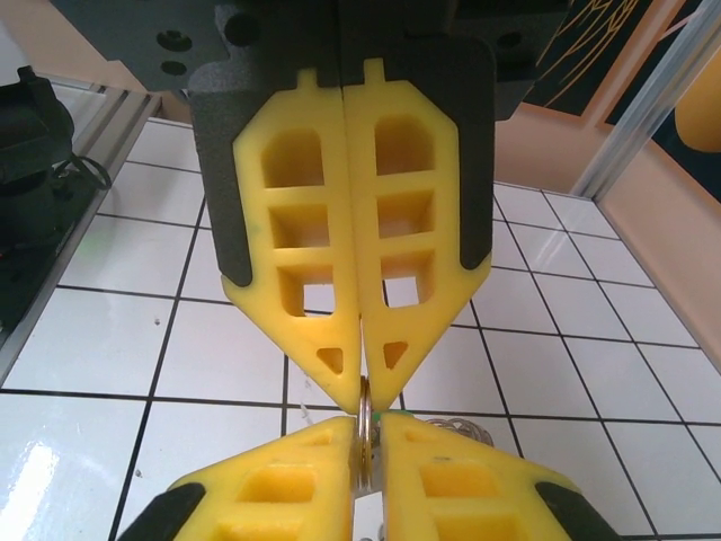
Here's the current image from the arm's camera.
[INFO] pixel <469, 184> camera depth: 80 millimetres
[INFO] pixel <136, 68> depth estimate: 98 millimetres
[INFO] pixel <321, 222> ↔ pixel <469, 184> distance: 29 millimetres
[INFO] camera depth of pixel <599, 401>: 437 millimetres
[INFO] Euclidean distance pixel <43, 418> to pixel <599, 401>: 474 millimetres
